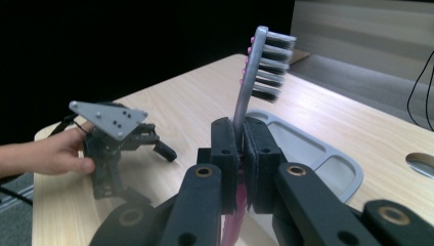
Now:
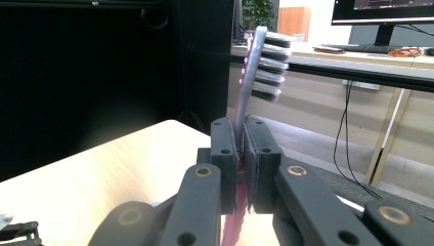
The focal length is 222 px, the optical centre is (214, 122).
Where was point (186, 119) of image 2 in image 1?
hidden
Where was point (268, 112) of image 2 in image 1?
[333, 52]
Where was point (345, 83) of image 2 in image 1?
out of view
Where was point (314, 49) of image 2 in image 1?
out of view
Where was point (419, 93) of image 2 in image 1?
out of view
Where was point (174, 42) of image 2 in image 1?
out of view
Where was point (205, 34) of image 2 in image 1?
out of view
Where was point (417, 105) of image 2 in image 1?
out of view
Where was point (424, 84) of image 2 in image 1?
out of view
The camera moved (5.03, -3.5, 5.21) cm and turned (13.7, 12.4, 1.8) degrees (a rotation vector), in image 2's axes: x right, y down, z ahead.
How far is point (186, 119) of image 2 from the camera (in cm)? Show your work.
In image 1: hidden, so can't triangulate
Depth ~ 163.7 cm
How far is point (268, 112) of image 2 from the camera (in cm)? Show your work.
In image 1: (333, 52)
Lens distortion: small
Corrected for the turn = (333, 52) rotated by (-13.7, -12.4, -1.8) degrees = (272, 108)
Shift in x = 272 - 268 = 4 px, too small to triangulate
Depth ~ 165.4 cm
